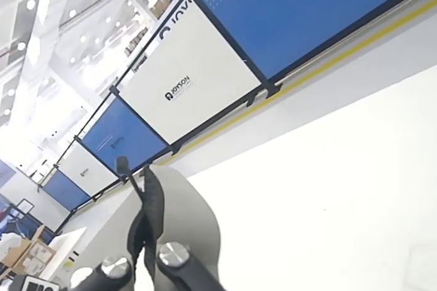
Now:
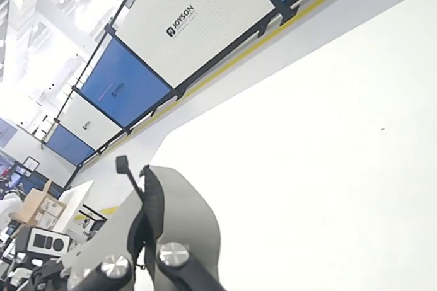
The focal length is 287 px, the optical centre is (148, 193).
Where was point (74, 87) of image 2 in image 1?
[76, 136]
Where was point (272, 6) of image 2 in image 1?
[258, 82]
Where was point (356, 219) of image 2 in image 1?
[306, 287]
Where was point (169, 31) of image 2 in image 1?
[168, 96]
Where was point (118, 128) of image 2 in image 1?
[114, 177]
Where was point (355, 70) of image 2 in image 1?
[311, 158]
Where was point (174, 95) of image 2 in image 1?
[170, 150]
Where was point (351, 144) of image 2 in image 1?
[306, 221]
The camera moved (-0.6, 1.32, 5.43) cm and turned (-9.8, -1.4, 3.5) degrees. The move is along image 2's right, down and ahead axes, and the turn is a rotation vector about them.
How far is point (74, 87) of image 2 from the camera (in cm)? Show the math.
Match in image 1: (76, 136)
Lens distortion: small
Corrected for the turn = (76, 136) rotated by (9.8, 1.4, -3.5) degrees = (75, 88)
Disparity in x = 75 - 74 = 1 px, too small to triangulate
Depth ~ 377.8 cm
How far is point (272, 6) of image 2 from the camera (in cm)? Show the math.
Match in image 1: (258, 82)
Lens distortion: small
Corrected for the turn = (258, 82) rotated by (9.8, 1.4, -3.5) degrees = (267, 12)
Disparity in y = 12 - 6 = 6 px, too small to triangulate
Depth ~ 214.3 cm
